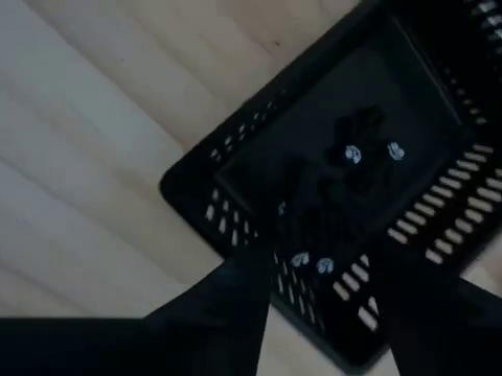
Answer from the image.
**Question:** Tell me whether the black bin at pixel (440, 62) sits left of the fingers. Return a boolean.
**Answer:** False

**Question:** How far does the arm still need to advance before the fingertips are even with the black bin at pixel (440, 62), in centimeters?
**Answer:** Estimated 9.8 centimeters.

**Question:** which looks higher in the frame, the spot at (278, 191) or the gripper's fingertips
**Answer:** In the frame, the spot at (278, 191) appears higher than the gripper's fingertips.

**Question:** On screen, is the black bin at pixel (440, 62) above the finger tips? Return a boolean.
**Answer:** True.

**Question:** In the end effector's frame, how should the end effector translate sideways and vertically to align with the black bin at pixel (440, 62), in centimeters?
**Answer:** Move 7.2 centimeters to the right and 5.6 centimeters up.

